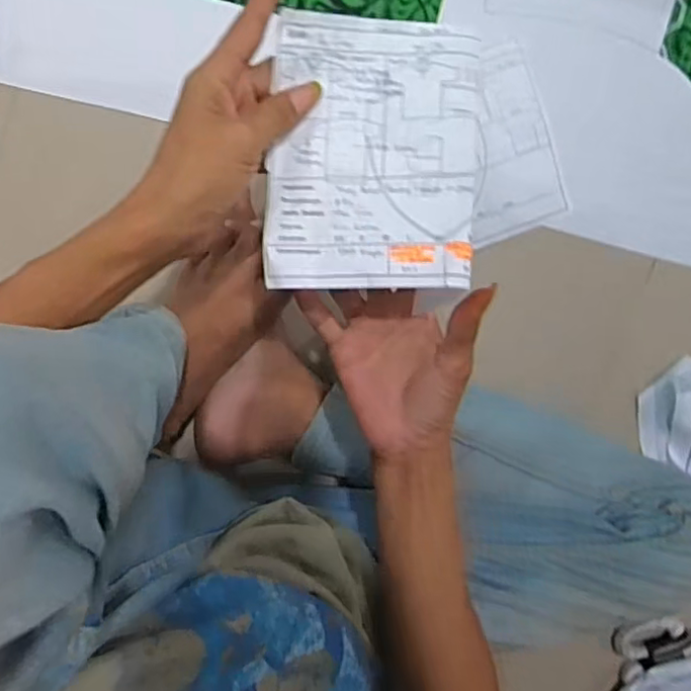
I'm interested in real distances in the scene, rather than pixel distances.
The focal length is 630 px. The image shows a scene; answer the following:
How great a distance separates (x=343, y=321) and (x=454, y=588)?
203 millimetres

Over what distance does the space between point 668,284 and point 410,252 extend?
36.6 cm

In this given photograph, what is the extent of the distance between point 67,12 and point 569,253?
49.0 centimetres

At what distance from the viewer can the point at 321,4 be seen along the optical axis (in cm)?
54.2

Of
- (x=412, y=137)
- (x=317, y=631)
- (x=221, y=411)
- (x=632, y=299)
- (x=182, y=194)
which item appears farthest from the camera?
(x=632, y=299)

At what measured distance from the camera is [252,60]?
0.353 metres

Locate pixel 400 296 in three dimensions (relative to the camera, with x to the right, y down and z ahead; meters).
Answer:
(0.036, -0.033, 0.429)

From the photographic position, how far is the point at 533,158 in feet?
1.897

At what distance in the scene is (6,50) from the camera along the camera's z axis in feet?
1.715

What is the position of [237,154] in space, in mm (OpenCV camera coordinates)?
(-58, -102, 332)

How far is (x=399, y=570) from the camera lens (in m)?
0.450

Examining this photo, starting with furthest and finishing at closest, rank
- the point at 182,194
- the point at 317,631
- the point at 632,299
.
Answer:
the point at 632,299 > the point at 317,631 > the point at 182,194

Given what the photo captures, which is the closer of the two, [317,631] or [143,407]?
[143,407]

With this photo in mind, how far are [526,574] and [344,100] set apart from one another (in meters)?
0.405

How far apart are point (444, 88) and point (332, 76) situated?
0.066 meters

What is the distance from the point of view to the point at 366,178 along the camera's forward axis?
366 millimetres

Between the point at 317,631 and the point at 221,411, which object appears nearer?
the point at 317,631

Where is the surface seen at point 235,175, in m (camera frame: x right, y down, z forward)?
(-0.060, -0.092, 0.336)

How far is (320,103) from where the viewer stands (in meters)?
0.373

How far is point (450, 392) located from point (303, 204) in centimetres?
14.9

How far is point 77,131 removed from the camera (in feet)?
1.775

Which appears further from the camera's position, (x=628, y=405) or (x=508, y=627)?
(x=628, y=405)

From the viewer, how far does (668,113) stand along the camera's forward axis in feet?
1.970
